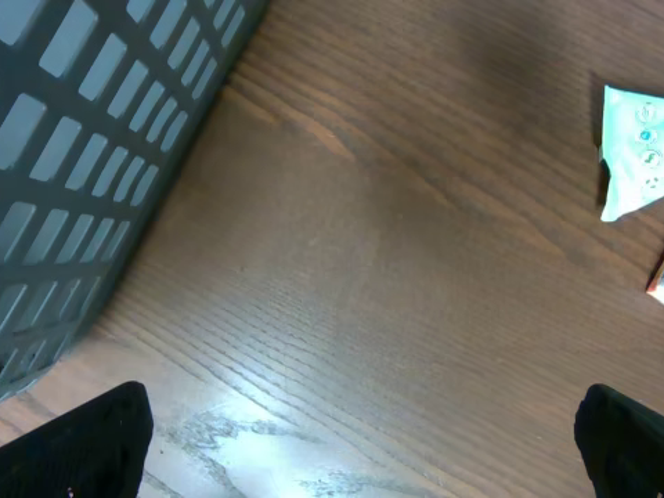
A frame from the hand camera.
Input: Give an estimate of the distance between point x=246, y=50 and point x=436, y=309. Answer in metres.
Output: 0.225 m
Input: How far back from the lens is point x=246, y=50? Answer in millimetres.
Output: 322 mm
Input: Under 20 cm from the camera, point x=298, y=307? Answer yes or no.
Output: no
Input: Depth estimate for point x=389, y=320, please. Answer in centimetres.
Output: 30.5 cm
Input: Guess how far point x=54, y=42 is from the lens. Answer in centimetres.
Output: 15.3 cm
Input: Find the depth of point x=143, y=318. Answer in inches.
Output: 12.4 in
